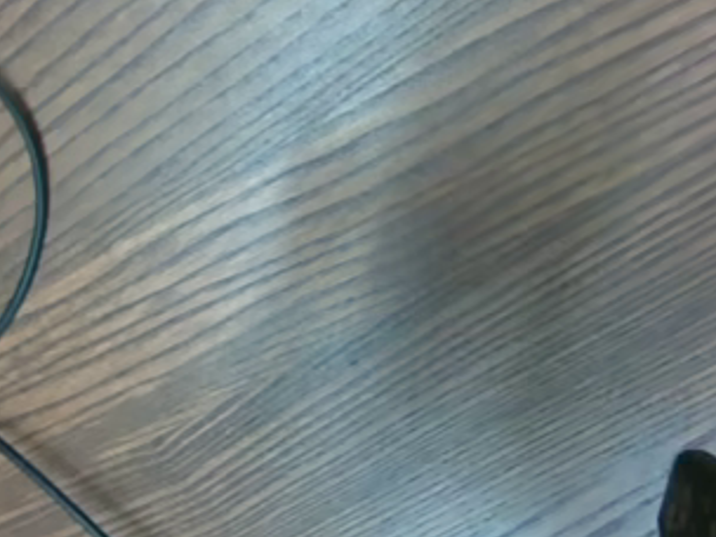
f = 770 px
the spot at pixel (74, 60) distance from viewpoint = 0.272 metres
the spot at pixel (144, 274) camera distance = 0.287 metres
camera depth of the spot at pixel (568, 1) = 0.259 metres
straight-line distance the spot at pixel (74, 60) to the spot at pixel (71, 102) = 0.016 metres
